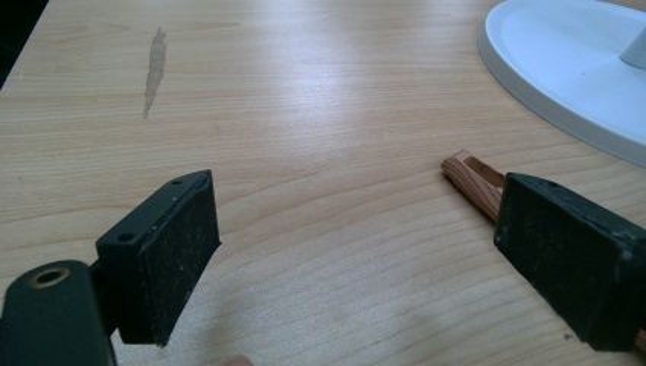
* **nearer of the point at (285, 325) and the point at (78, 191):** point at (285, 325)
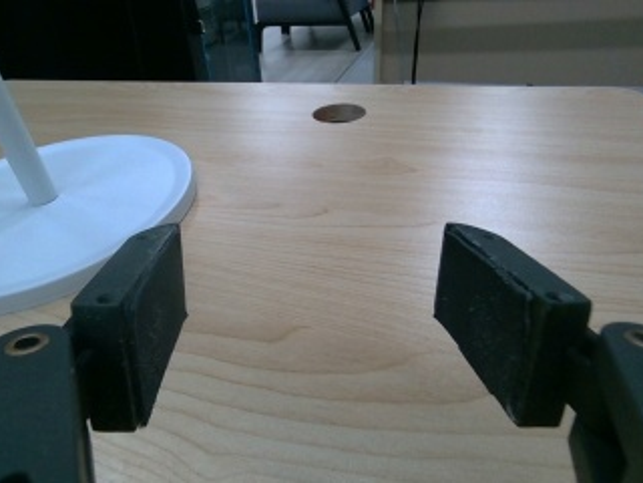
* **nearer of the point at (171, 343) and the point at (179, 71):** point at (171, 343)
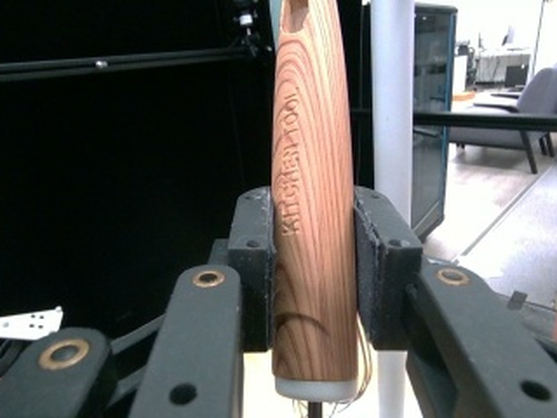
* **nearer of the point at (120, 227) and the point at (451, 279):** point at (451, 279)
